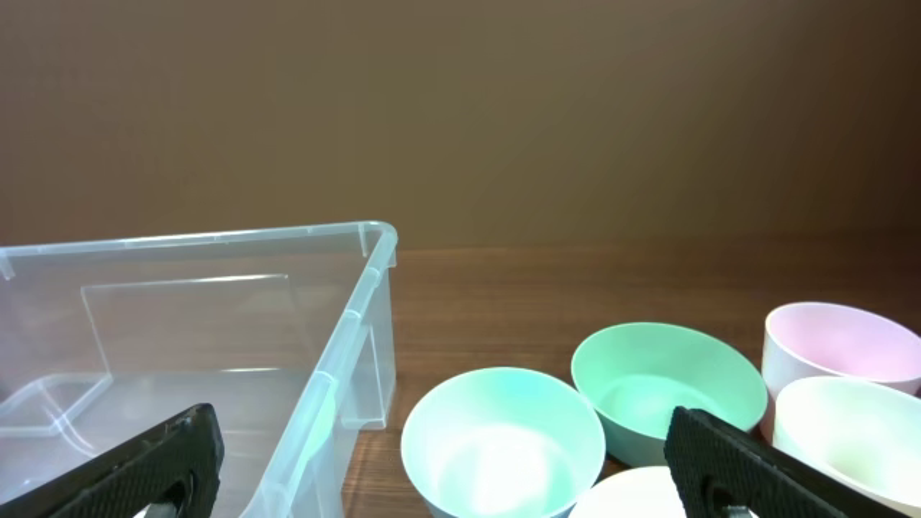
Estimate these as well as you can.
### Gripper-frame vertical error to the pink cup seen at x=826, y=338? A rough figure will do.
down by 10 centimetres

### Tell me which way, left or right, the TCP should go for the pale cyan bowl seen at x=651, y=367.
right

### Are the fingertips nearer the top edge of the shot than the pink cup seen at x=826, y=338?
no

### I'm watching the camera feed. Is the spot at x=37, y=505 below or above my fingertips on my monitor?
below

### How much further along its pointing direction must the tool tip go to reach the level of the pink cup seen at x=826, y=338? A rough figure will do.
18 centimetres

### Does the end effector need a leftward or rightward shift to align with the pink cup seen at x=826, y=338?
right

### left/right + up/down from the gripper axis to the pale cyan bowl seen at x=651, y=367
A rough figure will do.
right by 15 centimetres and down by 16 centimetres

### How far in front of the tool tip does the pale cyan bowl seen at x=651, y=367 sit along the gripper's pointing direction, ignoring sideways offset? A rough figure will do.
23 centimetres

